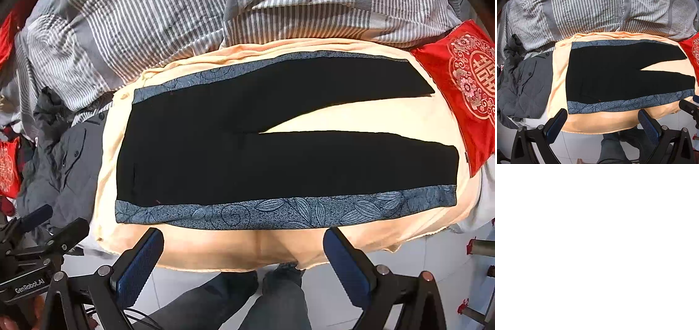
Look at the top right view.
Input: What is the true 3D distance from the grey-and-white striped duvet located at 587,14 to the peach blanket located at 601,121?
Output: 0.484 meters
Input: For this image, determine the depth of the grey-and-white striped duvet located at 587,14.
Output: 0.309 meters
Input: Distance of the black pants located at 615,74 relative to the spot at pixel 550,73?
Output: 0.294 meters
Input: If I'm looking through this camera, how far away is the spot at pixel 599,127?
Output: 0.315 meters
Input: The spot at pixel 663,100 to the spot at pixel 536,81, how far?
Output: 0.618 meters
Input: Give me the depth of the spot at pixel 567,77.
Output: 0.335 meters
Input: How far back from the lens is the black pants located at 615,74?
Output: 0.331 meters
